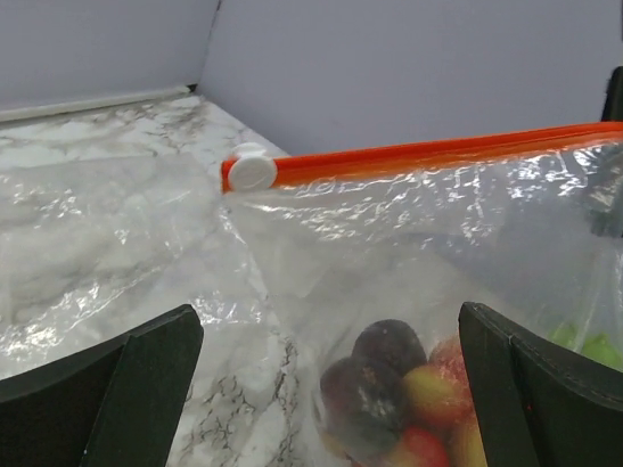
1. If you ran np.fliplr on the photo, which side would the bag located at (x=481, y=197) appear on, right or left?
left
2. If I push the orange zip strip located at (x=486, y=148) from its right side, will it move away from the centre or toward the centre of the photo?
toward the centre
